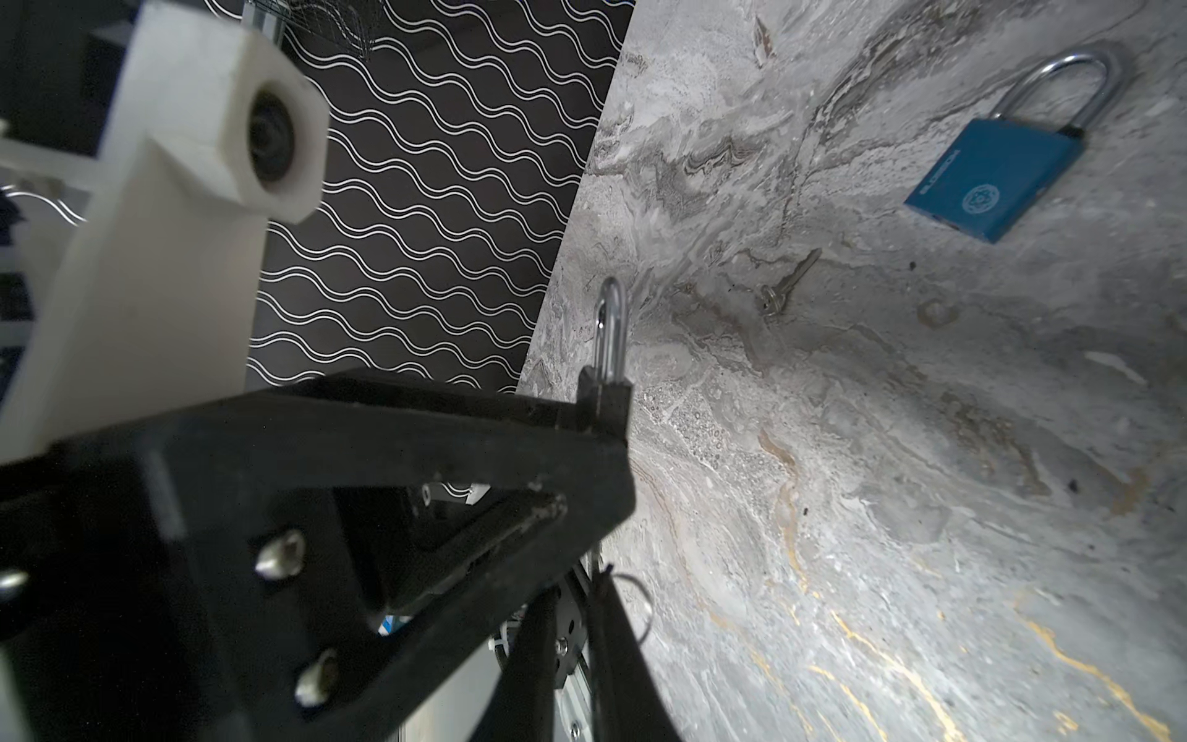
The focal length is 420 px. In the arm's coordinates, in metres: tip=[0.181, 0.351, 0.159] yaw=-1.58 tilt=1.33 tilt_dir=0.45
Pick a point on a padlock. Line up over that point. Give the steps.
Padlock: pixel (1003, 161)
Going straight down, the gripper lands at: (568, 597)
Gap right in the picture ≈ 0.095 m
Gap up in the picture ≈ 0.130 m
Picture right, in the arm's axes = (cos(yaw), sin(yaw)) = (cos(-1.58), sin(-1.58)) = (-0.009, -1.000)
Picture up, in the arm's axes = (-sin(yaw), cos(yaw)) = (1.000, -0.009)
Move = gap right · picture right + gap up · picture up = 0.095 · (-0.009, -1.000) + 0.130 · (1.000, -0.009) = (0.129, -0.096) m
Target = tip + move = (0.181, 0.351) + (0.129, -0.096) = (0.310, 0.255) m
Length of the move = √(0.129² + (-0.096)²) = 0.161 m
Lined up to begin with (within 0.02 m)? 0.161 ≥ 0.02, so no
